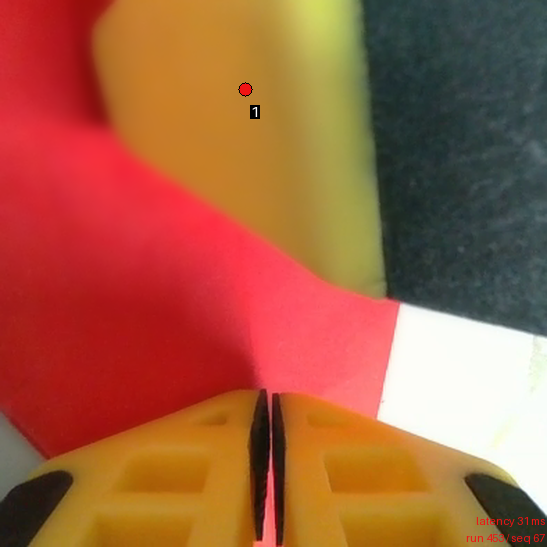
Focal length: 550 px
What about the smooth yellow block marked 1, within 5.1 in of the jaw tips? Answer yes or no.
yes

